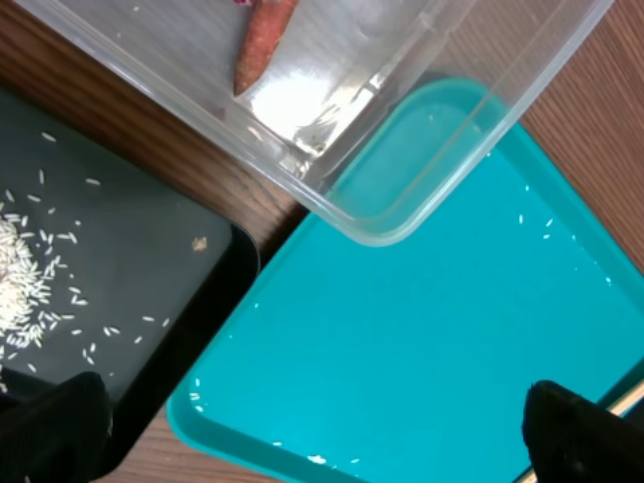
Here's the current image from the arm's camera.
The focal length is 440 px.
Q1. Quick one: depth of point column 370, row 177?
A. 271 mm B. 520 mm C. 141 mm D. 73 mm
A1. A

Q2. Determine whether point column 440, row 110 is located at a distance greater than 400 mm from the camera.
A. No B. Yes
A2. A

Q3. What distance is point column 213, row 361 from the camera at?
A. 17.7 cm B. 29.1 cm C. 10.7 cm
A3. B

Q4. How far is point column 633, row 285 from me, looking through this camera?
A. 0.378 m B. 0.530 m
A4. A

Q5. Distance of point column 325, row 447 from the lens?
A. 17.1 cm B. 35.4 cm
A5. B

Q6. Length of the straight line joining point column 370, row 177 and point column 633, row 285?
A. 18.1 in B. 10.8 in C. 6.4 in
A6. B

